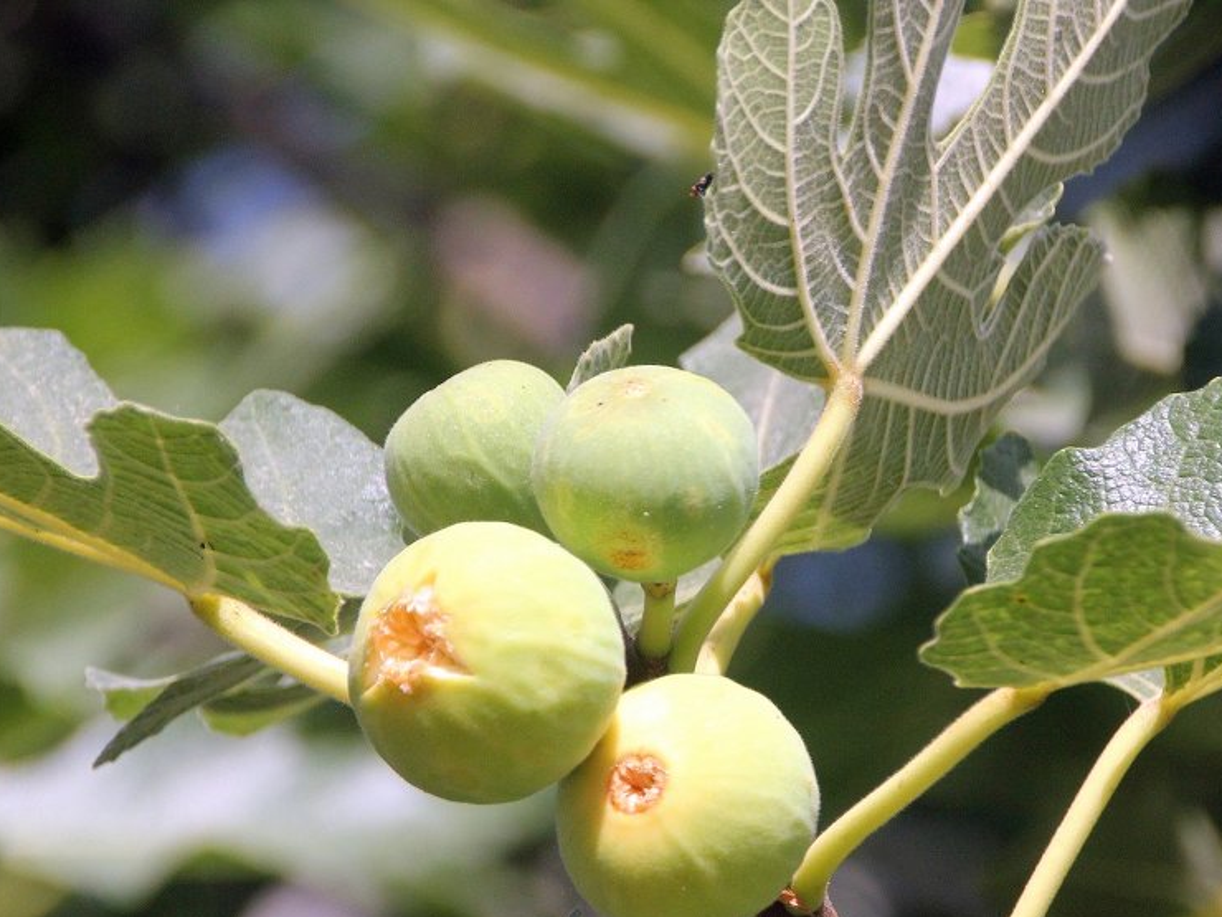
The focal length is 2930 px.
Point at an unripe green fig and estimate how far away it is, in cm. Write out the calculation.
Location: (484, 663)
Edge pixels: (431, 793), (539, 534)
Apparent span = sqrt((539 - 431)^2 + (793 - 534)^2) = 281 px
Physical span: about 4.0 cm
Depth = focal length * physical span / apparent span = 2930 * 4.0 / 281 = 41.7 cm
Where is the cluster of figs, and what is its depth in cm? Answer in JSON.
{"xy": [669, 742], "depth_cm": 42.4}
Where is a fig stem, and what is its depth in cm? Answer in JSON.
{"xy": [1057, 866], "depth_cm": 48.2}
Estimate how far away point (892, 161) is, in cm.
49.2
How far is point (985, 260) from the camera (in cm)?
50.3
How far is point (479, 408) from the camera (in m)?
0.467
